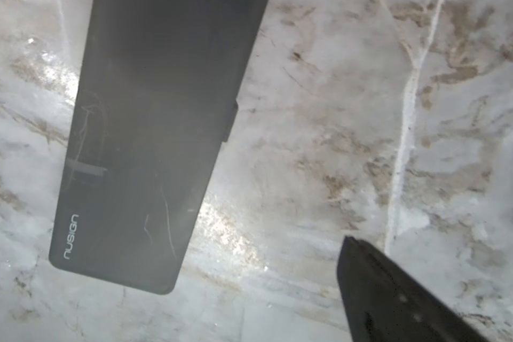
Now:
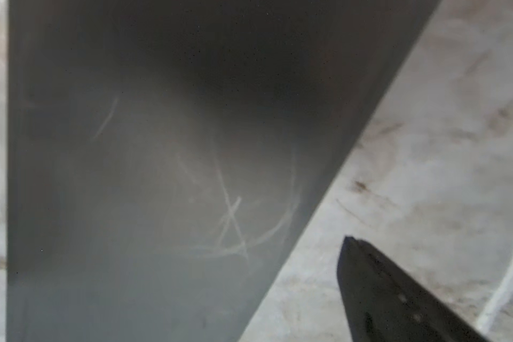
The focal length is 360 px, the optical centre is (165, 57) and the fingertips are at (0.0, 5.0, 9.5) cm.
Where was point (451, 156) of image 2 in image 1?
[348, 31]
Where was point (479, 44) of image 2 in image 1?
out of view
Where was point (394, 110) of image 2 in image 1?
out of view
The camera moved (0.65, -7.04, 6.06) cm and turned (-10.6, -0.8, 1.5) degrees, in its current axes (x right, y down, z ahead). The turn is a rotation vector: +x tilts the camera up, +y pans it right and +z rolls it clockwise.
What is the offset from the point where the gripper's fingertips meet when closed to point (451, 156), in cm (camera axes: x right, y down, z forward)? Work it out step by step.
In image 1: (348, 31)
Lens distortion: small
Without the rotation = (348, 31) rotated by (10.6, 0.8, -1.5) degrees = (359, -43)
Parallax in y = -43 - 156 = -199 px
Pixels from centre = -43 - 57 = -100 px
Depth = (focal length * move down - pixels from centre * move ahead) / parallax = (360 * (-7.04) - (-100) * 6.06) / (-199) = (-2534.4 - (-606)) / (-199) = -1928.4 / (-199) = 9.7 cm
Right of the camera: about 7.7 cm
Down from the camera: about 2.5 cm
Offset = (right, down, depth) - fingertips = (7.7, 2.5, 9.7) - (0.0, 5.0, 9.5) = (7.7, -2.5, 0.2) cm
Would closing now pinch that exact spot? no
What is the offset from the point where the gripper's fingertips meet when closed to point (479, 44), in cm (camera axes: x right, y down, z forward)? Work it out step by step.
In image 1: out of view, so can't triangulate
Depth: about 8.6 cm
Right of the camera = (x - centre x) * depth / focal length = (479 - 165) * 8.6 / 360 = 7.5 cm
Down from the camera = (y - centre y) * depth / focal length = (44 - 57) * 8.6 / 360 = -0.3 cm
Offset = (right, down, depth) - fingertips = (7.5, -0.3, 8.6) - (0.0, 5.0, 9.5) = (7.5, -5.3, -0.9) cm
Would closing now pinch that exact spot? no
